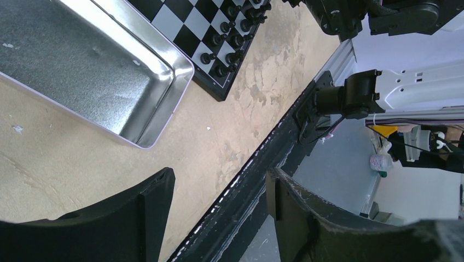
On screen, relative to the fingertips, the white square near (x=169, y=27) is higher.
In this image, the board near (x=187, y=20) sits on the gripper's left.
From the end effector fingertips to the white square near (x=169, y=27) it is 22.1 centimetres.
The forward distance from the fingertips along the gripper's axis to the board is 23.2 centimetres.
